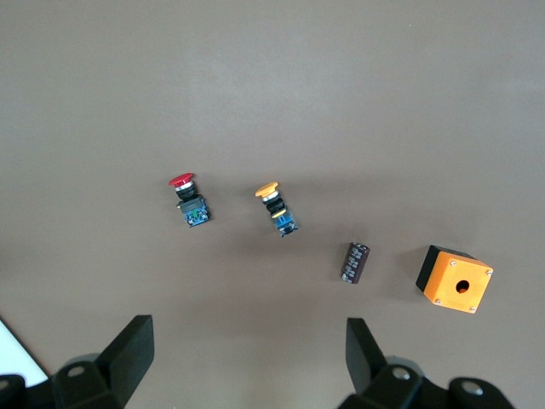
Right or left: which way to slide the gripper toward the red-capped button?
=> The answer is left.
How far to go forward till I'm level with the red-capped button? Answer in mm. A rough figure will do.
=> About 336 mm, forward only.
For pointing straight at the red-capped button, is the needed shift up or down in the camera frame?
=> It has to go up to point at the red-capped button.
